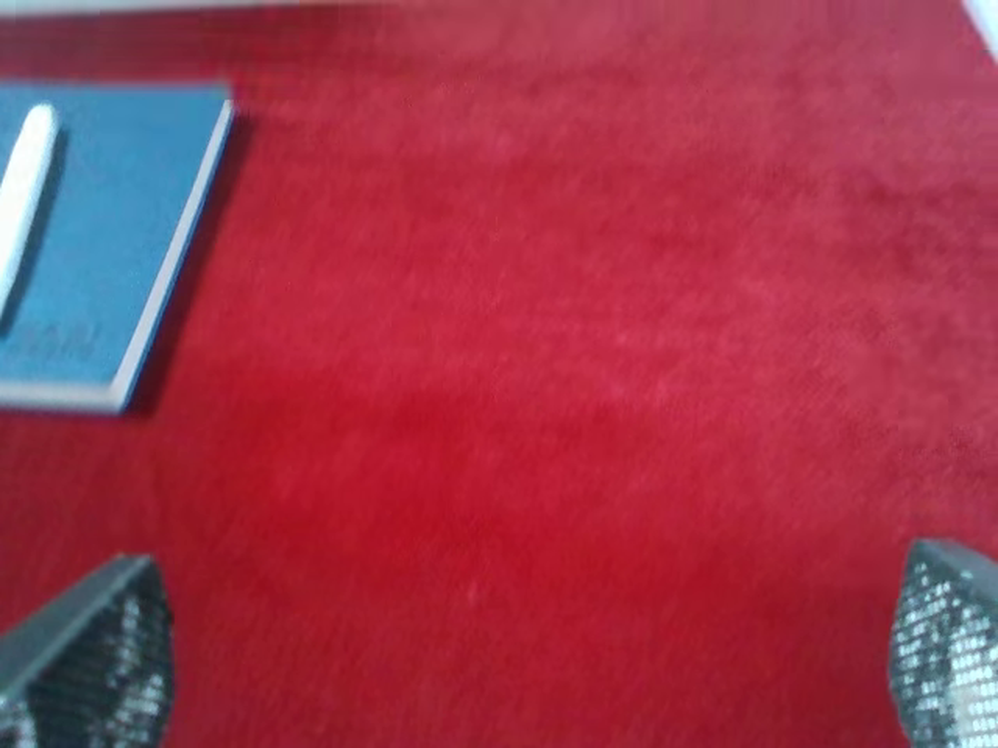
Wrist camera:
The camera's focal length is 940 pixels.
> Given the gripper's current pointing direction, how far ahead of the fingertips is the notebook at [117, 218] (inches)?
around 14.4 inches
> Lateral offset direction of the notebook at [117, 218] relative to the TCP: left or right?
left
